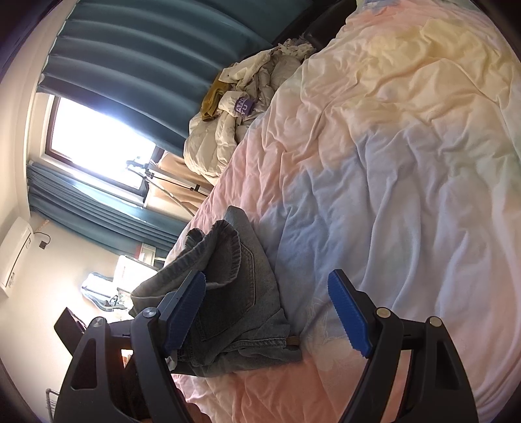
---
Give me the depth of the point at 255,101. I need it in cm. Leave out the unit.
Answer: 81.8
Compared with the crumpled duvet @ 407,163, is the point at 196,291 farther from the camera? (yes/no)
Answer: no
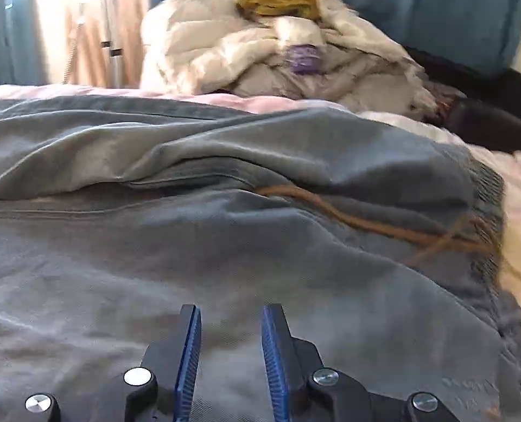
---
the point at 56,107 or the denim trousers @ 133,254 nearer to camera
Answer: denim trousers @ 133,254
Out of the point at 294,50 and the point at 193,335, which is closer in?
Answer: point at 193,335
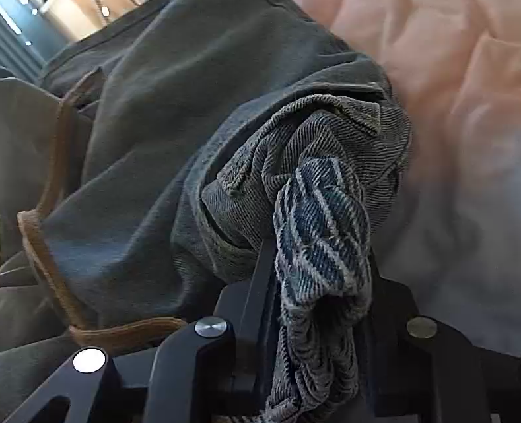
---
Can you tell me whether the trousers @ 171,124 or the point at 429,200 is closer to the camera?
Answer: point at 429,200
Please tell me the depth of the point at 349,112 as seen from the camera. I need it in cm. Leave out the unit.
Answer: 13.6
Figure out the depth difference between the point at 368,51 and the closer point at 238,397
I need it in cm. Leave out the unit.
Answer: 17.1
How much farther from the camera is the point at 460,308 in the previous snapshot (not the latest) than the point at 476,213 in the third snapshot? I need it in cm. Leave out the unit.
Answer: 6.6
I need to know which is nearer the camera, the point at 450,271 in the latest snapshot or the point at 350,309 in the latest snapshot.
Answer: point at 350,309 in the latest snapshot
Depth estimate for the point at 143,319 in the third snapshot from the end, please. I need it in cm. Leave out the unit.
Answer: 6.4
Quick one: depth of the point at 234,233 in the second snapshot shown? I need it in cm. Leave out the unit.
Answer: 26.1
